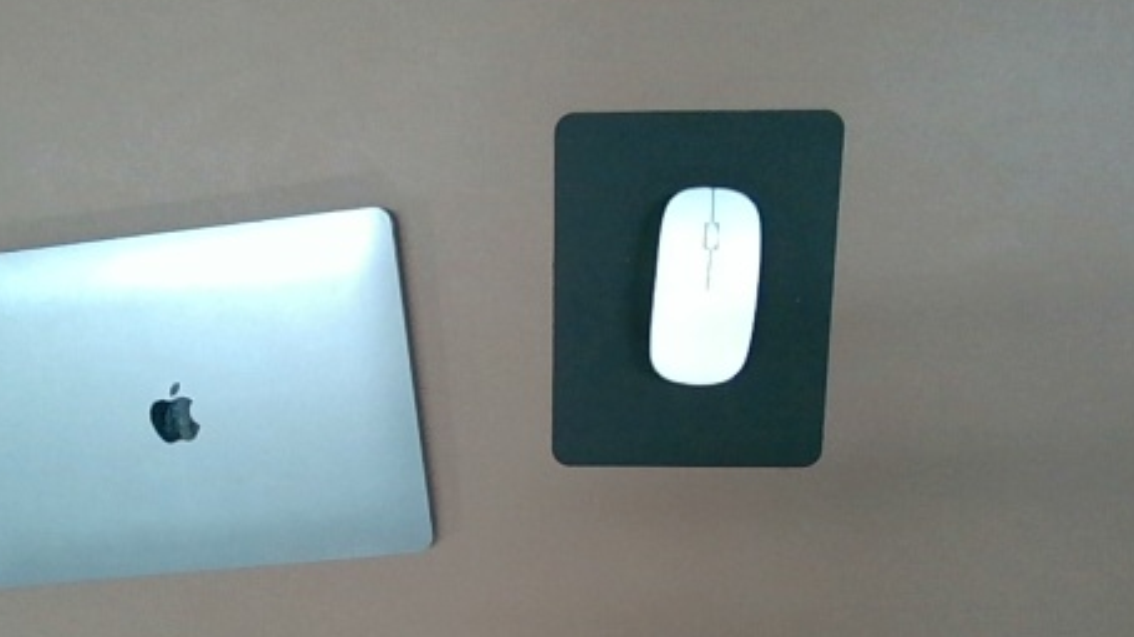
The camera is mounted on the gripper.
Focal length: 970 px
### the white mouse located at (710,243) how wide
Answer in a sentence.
The white mouse located at (710,243) is approximately 5.9 cm in width.

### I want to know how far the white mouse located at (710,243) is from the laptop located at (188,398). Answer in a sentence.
The segment joining the white mouse located at (710,243) and the laptop located at (188,398) has a length of 32.6 cm.

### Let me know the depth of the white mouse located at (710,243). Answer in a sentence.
The distance from the camera to the white mouse located at (710,243) is 54.5 cm.

